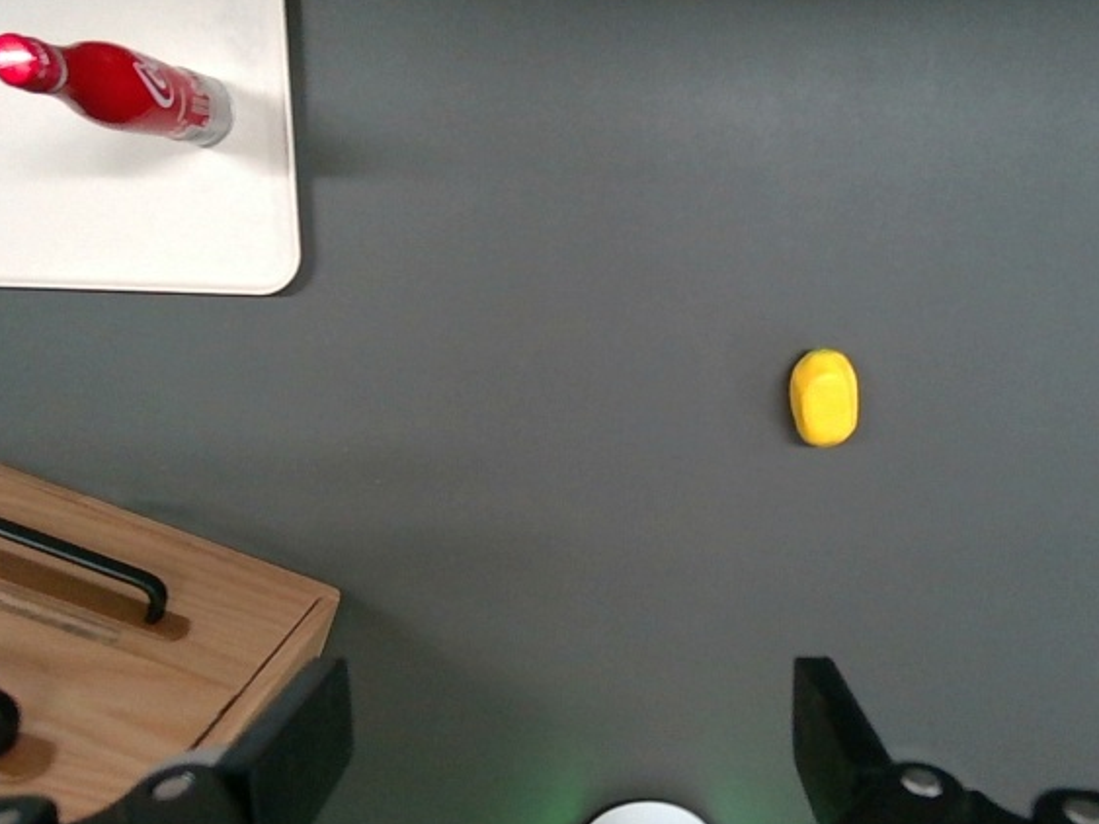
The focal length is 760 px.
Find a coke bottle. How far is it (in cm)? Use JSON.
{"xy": [114, 84], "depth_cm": 44.9}
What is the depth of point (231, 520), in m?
0.657
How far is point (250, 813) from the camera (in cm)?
10.4
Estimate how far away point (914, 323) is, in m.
0.620
